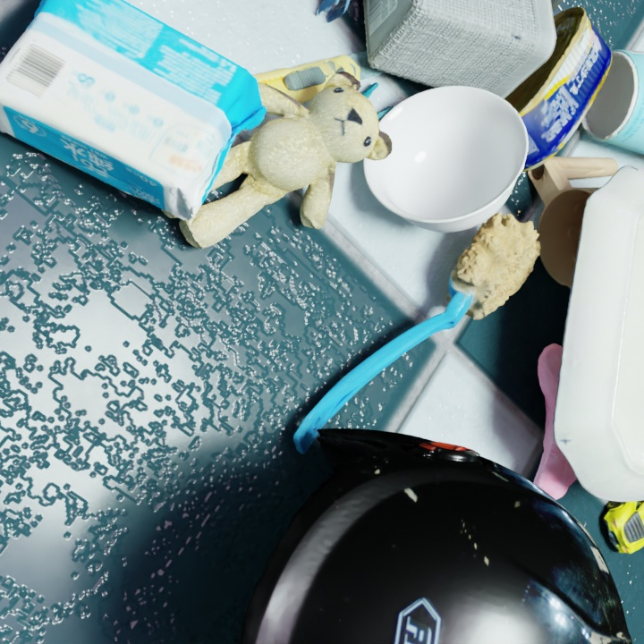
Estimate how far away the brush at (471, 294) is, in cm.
60.1
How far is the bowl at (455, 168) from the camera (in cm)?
60.8
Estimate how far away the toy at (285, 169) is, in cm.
53.1
